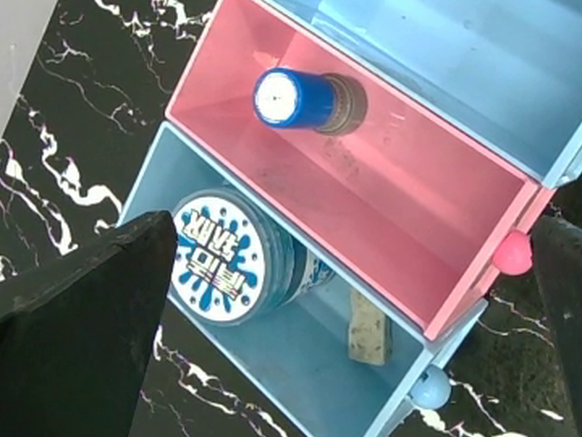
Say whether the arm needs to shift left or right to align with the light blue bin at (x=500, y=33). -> Right
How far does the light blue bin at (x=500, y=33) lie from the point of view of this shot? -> 30.4 centimeters
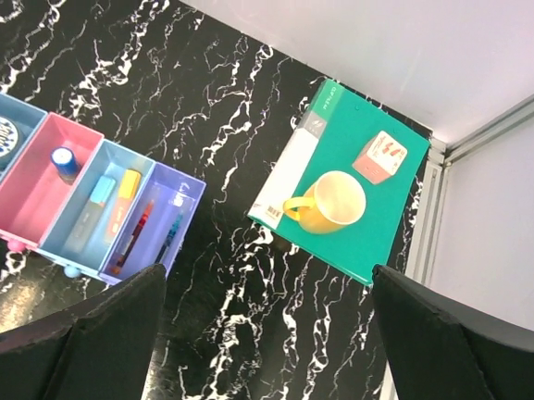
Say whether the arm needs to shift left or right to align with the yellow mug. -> Right
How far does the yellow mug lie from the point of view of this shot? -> 57.8 centimeters
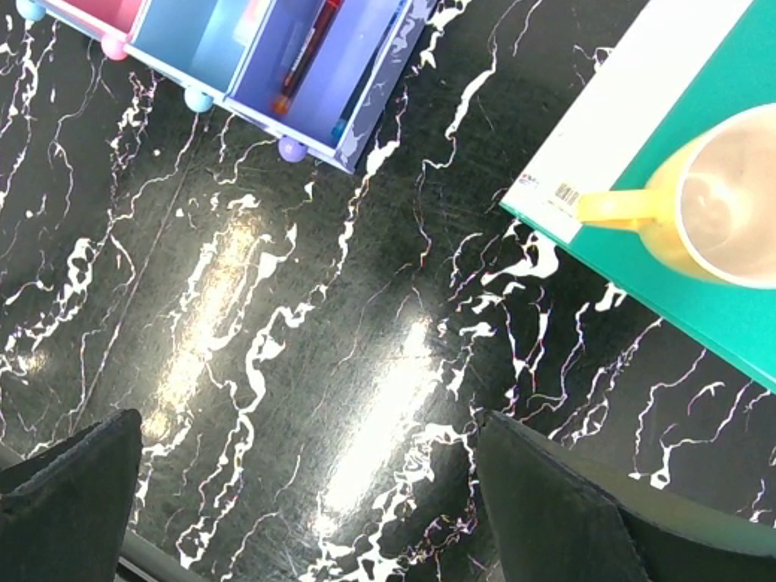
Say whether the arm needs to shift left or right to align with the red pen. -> Right
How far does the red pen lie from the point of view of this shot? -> 38.7 centimeters
